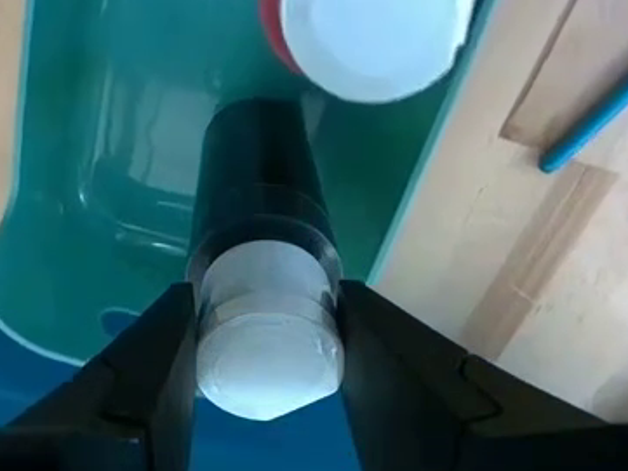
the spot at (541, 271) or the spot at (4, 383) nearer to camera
the spot at (4, 383)
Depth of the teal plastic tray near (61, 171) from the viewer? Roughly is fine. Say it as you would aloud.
eighteen centimetres
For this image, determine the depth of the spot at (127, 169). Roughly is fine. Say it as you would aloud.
nineteen centimetres
